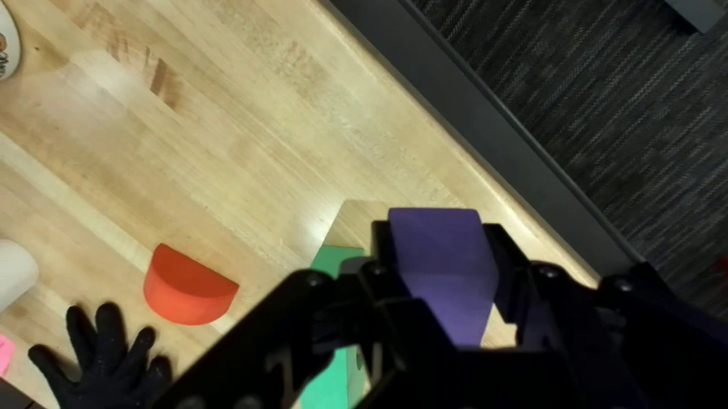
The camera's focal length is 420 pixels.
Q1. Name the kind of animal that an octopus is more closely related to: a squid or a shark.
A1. An octopus is more closely related to a squid, since both are cephalopods.

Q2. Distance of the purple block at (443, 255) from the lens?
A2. The distance from the camera to the purple block at (443, 255) is 14.7 centimetres.

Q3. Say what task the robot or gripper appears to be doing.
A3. Picking up or placing toy blocks.

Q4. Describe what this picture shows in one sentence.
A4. A black gripper holds a purple block above a light wooden surface with a red half-round block, a green block and a black glove on it, beside a dark patterned carpet.

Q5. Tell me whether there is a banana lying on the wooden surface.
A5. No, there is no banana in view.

